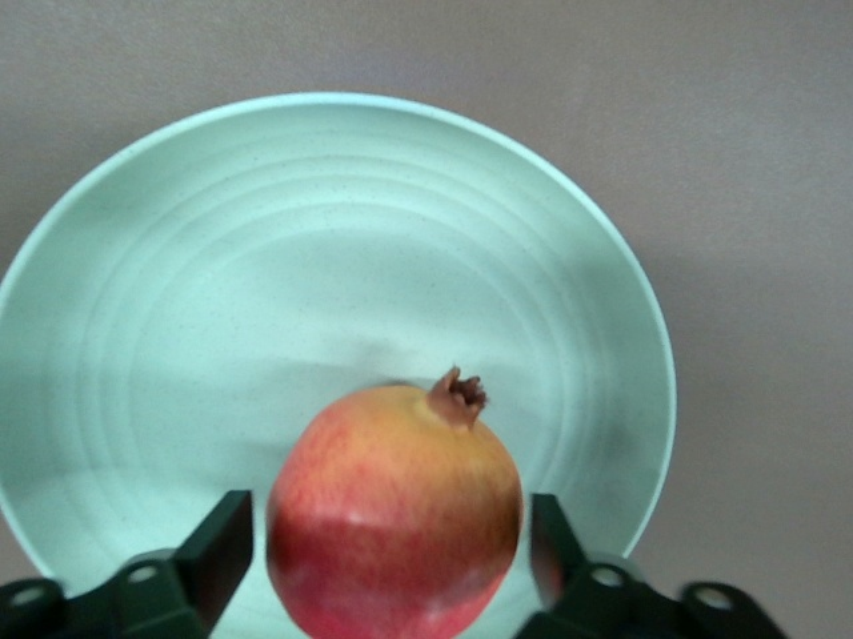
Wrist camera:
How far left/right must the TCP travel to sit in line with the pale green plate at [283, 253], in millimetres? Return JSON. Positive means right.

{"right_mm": -38}

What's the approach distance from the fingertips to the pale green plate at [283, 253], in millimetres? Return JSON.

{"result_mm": 17}

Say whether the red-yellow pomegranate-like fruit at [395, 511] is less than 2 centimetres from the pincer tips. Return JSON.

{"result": false}

